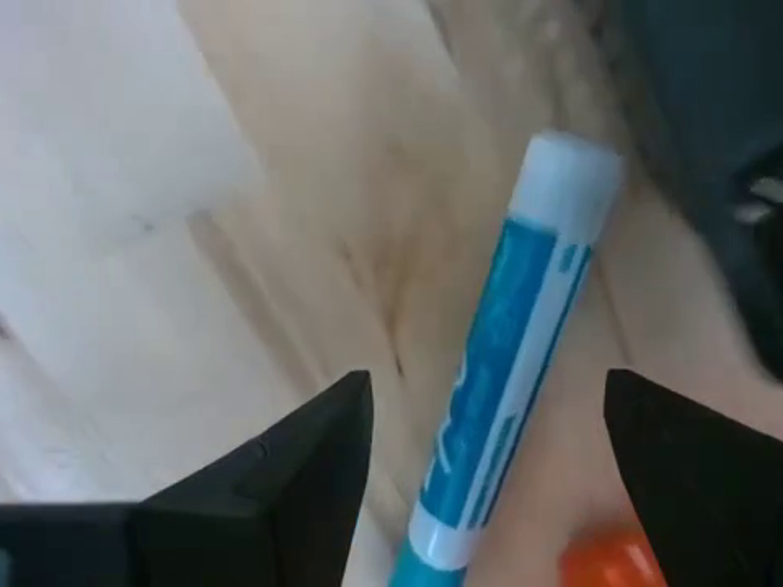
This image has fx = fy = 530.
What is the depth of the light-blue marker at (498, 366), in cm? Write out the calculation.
Actual size ≈ 1.7 cm
Edges: (463, 355), (542, 381)
Size in the image = √((542 − 463)² + (381 − 355)²) = 83 px
Depth = focal length × actual size ÷ size in the image = 530 × 1.7 ÷ 83 = 10.9 cm
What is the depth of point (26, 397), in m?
0.125
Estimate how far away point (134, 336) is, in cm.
12.1
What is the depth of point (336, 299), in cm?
11.8
